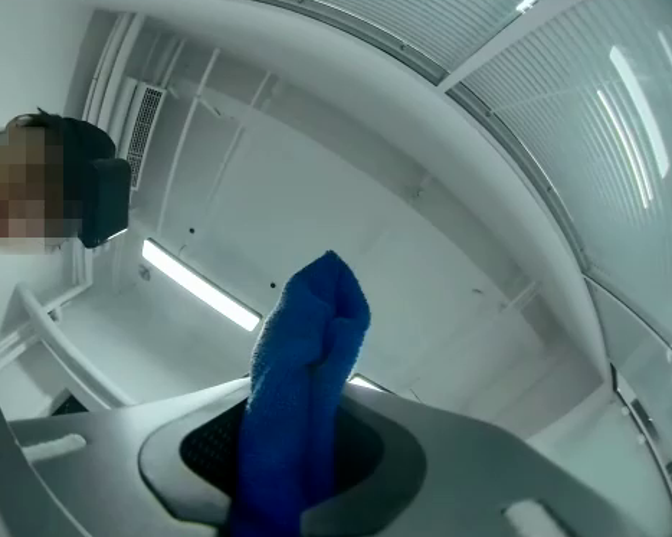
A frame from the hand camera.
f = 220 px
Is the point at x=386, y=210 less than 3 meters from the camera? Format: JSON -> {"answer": true}
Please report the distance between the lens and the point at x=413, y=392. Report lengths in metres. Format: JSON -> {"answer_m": 2.50}
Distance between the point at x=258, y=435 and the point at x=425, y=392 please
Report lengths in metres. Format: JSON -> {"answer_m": 3.06}
